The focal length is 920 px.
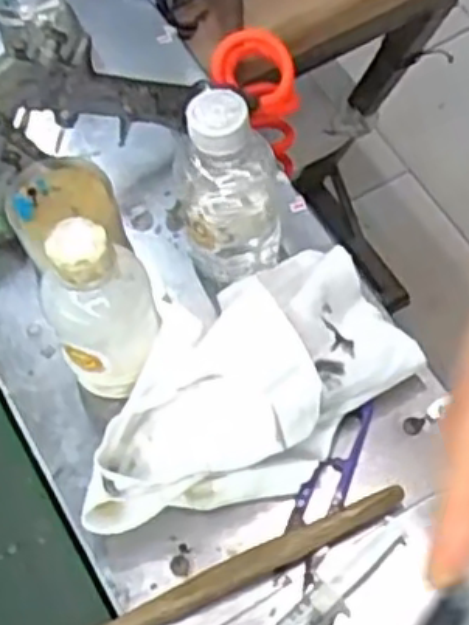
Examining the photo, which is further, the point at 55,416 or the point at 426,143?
the point at 426,143

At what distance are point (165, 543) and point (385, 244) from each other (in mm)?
1120

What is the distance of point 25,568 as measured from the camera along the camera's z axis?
1.801 ft

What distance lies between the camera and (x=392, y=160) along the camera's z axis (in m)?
1.597

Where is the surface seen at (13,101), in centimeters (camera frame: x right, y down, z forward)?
(-13.3, -12.7, 57.8)

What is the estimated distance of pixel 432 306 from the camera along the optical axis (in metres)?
1.570

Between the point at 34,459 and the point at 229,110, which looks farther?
the point at 34,459

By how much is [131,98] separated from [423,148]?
108.3cm

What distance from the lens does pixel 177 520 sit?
0.520 m

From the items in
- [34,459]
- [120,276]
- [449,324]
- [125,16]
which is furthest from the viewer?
[449,324]

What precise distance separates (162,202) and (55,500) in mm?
214

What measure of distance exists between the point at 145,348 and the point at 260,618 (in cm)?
16.2

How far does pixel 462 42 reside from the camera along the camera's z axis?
1704 mm

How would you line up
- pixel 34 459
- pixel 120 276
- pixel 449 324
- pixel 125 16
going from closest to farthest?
pixel 120 276 < pixel 34 459 < pixel 125 16 < pixel 449 324

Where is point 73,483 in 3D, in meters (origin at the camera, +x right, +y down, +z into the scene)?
(-0.093, 0.099, 0.537)

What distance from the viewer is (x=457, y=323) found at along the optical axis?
154.1 centimetres

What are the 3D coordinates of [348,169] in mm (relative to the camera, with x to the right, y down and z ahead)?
(195, -242, 1568)

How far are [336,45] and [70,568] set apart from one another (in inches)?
20.22

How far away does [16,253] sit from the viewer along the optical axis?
62.0cm

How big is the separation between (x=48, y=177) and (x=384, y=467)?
27.4 cm

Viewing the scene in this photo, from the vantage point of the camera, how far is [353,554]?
0.494 metres

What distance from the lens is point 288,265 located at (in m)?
0.589

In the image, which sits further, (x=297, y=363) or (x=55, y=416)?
(x=55, y=416)
